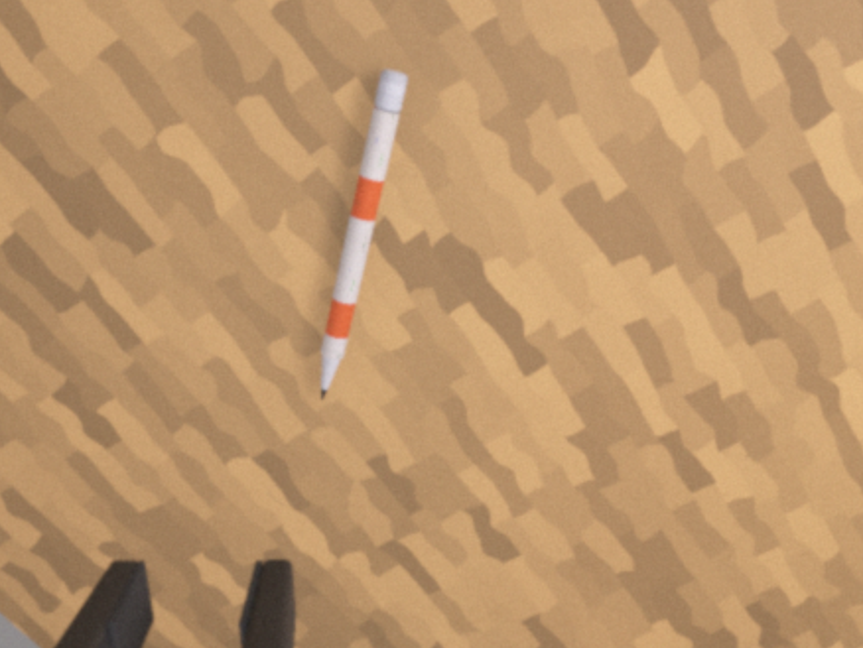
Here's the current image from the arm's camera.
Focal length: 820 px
State the gripper-frame displacement from the fingertips to the pen at pixel (361,219).
right by 0.015m, up by 0.013m and forward by 0.217m

TCP to the surface at (353,140), side/vertical/depth components?
(a) right by 0.012m, up by 0.041m and forward by 0.226m
(b) right by 0.012m, down by 0.041m and forward by 0.226m
(a) right by 0.012m, up by 0.041m and forward by 0.226m

Would you say the surface at (594,85) is less than 0.2m from the gripper's fingertips?
(a) Yes
(b) No
(b) No

How far are the tips of the gripper jaws from the surface at (182,325)?
(a) 0.242m
(b) 0.435m
(a) 0.242m

